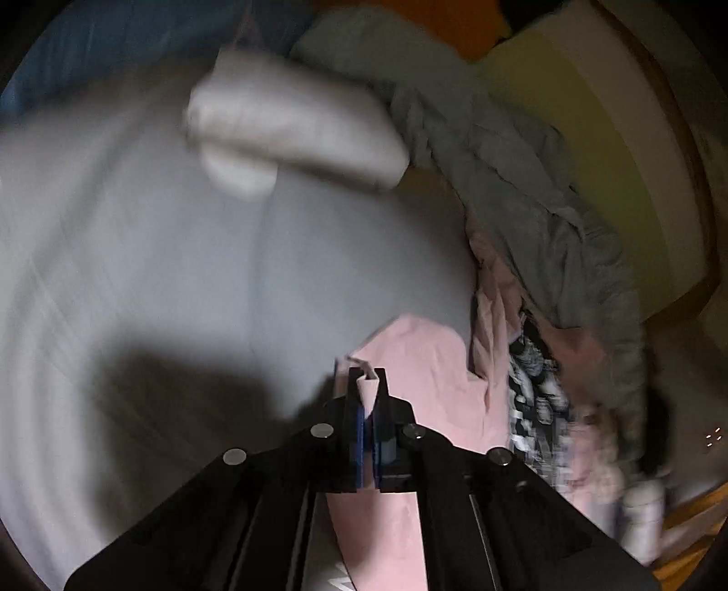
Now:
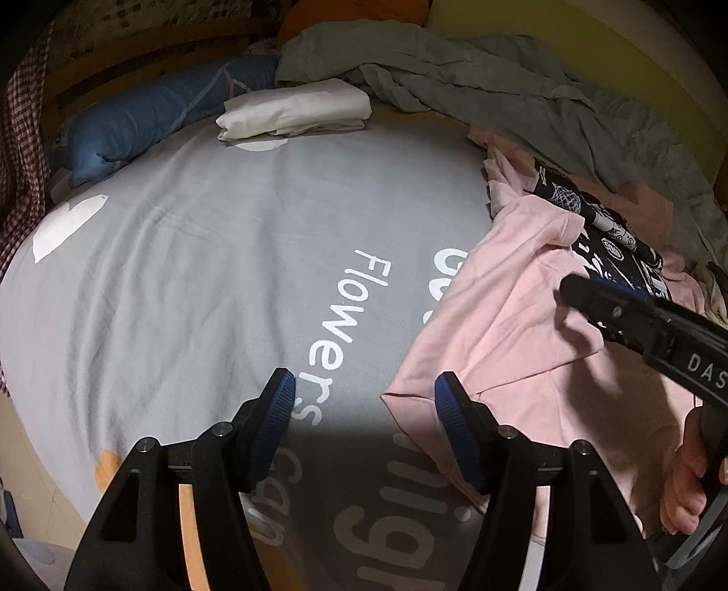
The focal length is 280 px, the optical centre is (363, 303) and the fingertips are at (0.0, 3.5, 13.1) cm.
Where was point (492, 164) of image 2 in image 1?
[486, 311]
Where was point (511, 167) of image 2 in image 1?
[504, 320]
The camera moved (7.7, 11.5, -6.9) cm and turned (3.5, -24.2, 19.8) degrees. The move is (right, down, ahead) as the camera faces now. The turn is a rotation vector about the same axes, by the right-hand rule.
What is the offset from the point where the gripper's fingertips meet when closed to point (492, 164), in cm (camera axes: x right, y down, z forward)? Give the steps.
Same point in image 1: (486, 311)
Lens distortion: noticeable, but triangulation still works here
With the camera's turn undone = (486, 311) rotated by (-3.5, 24.2, -19.8) degrees = (666, 251)
Parallax in x = 666 − 492 = 174 px
Pixels from centre = 666 − 363 = 303 px
Depth = (focal length × move right − pixels from centre × move ahead) / parallax = (280 × 7.7 − 303 × (-6.9)) / 174 = (2156 − (-2090.7)) / 174 = 4246.7 / 174 = 24.4 cm
Right of the camera ≈ 13.5 cm
Down from the camera ≈ -14.5 cm
Offset = (right, down, depth) − fingertips = (13.5, -14.5, 24.4) − (0.0, 3.5, 13.1) = (13.5, -18.0, 11.3) cm
Is that point where the fingertips would close? no
